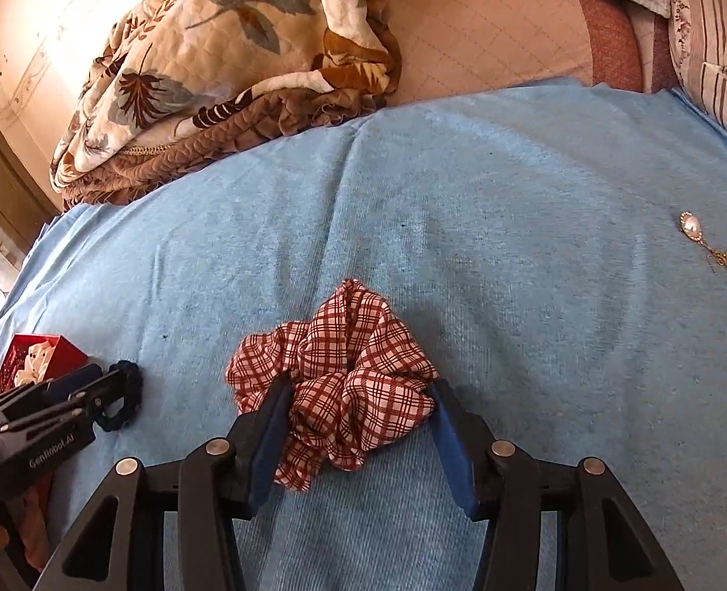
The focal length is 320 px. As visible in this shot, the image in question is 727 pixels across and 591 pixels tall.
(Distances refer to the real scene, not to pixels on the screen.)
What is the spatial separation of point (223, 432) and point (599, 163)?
0.951 ft

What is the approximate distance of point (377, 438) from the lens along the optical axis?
0.346 feet

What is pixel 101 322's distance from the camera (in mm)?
233

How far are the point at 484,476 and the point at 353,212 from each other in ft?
0.57

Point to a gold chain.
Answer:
(692, 226)

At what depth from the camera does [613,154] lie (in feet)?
0.56

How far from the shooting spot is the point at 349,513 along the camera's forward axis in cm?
10.4

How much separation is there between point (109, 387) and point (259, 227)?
0.521ft

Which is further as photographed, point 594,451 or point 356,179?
point 356,179

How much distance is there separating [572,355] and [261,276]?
0.580 ft

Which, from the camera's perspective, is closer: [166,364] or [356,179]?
[166,364]

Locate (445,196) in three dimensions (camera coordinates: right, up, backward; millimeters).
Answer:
(51, 61, -189)

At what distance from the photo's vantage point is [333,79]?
292mm

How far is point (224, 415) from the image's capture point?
14.6cm

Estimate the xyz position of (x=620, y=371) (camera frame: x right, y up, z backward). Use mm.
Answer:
(108, -31, -100)

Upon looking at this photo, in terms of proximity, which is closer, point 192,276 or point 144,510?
point 144,510

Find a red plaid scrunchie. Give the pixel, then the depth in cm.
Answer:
(347,374), 12.0 cm

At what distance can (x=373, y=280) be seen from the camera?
16.7cm

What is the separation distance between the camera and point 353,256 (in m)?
0.18
